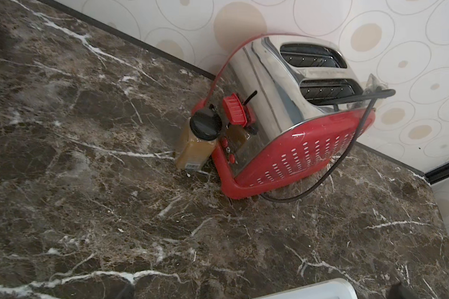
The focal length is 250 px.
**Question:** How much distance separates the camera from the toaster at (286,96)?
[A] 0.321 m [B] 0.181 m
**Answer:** A

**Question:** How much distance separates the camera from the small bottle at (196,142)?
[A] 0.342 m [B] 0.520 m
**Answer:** A

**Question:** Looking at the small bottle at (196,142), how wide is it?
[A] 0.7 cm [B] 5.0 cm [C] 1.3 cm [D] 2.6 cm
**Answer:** B

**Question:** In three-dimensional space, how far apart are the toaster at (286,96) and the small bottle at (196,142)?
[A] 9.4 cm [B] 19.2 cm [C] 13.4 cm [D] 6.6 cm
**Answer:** C

